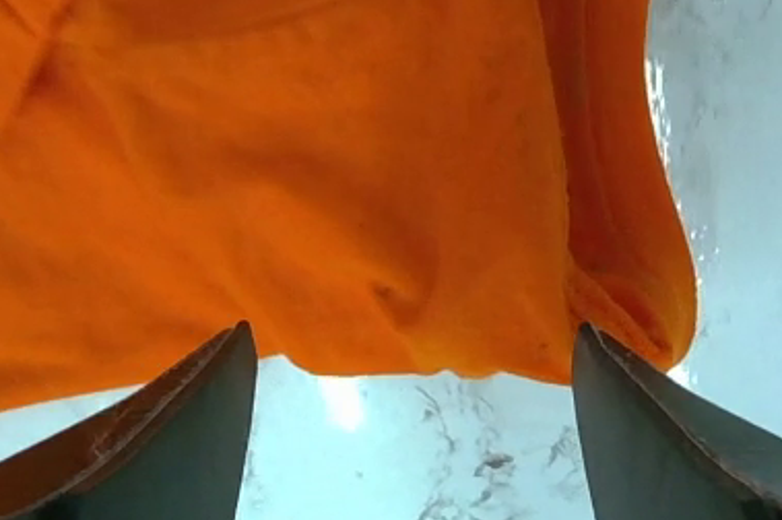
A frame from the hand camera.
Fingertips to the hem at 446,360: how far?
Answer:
I'd put it at 0.050 m.
